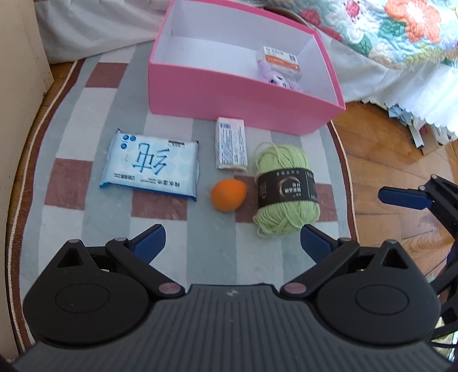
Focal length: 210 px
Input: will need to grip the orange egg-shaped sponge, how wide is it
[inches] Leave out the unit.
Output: 1.8
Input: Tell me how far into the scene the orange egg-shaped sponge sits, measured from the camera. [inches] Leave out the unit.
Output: 10.0
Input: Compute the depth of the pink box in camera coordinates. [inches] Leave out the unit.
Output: 9.1
